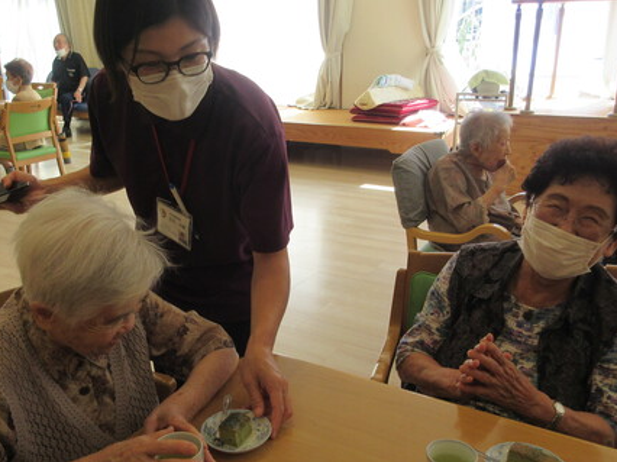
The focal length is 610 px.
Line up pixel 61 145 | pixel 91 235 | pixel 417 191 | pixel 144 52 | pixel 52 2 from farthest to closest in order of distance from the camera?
pixel 52 2, pixel 61 145, pixel 417 191, pixel 144 52, pixel 91 235

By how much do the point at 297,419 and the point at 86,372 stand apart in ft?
1.36

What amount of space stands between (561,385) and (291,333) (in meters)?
1.84

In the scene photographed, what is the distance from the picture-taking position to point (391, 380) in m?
2.77

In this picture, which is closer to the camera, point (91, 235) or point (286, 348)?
point (91, 235)

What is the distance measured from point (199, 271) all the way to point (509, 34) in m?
5.92

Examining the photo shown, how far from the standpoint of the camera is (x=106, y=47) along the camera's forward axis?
124cm

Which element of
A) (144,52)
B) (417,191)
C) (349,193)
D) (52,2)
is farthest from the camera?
(52,2)

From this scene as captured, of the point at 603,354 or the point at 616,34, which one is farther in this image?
the point at 616,34

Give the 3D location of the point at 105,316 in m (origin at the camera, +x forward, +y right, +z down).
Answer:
(1.03, -0.36, 0.15)

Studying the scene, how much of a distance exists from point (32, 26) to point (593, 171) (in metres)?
10.6

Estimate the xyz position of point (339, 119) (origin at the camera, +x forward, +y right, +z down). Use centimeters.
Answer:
(689, 34, -124)

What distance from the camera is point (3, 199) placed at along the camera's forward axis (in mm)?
1470

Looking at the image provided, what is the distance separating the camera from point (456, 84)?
269 inches

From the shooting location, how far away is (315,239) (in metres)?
4.49

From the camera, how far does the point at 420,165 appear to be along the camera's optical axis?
2.89 m

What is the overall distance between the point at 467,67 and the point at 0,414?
259 inches

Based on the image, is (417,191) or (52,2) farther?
(52,2)

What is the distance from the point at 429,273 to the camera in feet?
5.73

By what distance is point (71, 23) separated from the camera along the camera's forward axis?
9.38 meters

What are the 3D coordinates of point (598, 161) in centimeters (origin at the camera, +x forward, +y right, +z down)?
(140, 64, -15)

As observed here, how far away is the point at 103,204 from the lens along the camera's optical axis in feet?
3.64

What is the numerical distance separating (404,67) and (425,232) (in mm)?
4787
